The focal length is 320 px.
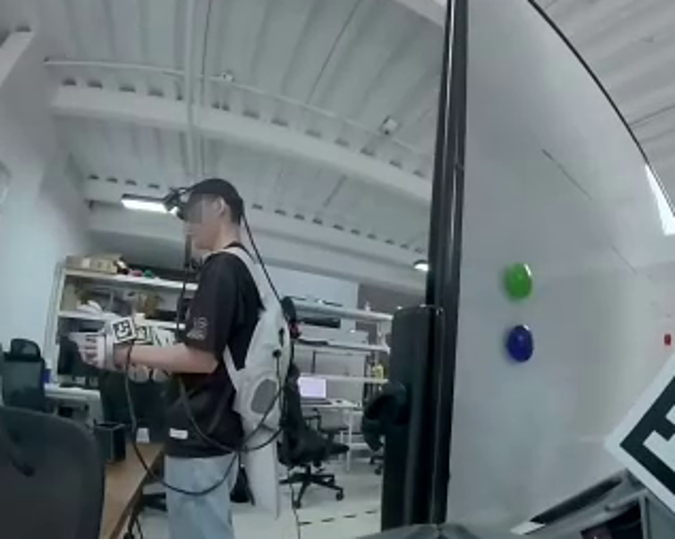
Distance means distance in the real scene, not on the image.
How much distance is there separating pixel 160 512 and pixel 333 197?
347.9cm

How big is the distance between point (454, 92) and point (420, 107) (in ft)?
8.056

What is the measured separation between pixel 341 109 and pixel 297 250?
244.6cm

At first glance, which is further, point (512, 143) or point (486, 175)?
point (512, 143)

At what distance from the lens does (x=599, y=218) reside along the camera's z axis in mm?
359

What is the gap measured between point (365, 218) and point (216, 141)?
6.530 ft

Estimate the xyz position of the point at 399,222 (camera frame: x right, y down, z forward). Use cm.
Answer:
(79.1, -63.8, 433.6)

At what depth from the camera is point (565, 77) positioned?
1.371 ft

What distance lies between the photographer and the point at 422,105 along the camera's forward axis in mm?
2377

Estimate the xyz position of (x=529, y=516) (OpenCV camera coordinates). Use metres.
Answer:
(0.157, 0.212, 0.188)

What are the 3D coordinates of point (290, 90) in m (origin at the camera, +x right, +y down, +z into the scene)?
(-0.392, -1.331, 2.466)

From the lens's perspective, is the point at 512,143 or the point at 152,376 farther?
the point at 152,376

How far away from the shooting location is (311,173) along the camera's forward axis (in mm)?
3579

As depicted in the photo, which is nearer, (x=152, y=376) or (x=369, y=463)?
(x=152, y=376)

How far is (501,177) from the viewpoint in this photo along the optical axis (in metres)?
0.263

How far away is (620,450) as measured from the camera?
0.309 feet

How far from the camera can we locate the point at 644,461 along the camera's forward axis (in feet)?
0.271

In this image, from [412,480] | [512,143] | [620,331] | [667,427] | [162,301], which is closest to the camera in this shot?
[667,427]

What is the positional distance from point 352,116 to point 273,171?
4.067 ft

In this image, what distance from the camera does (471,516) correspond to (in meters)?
0.169

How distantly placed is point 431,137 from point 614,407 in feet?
9.045

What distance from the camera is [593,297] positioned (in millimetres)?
304

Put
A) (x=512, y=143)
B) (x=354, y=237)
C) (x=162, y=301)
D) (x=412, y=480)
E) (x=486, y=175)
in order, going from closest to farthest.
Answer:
1. (x=412, y=480)
2. (x=486, y=175)
3. (x=512, y=143)
4. (x=162, y=301)
5. (x=354, y=237)
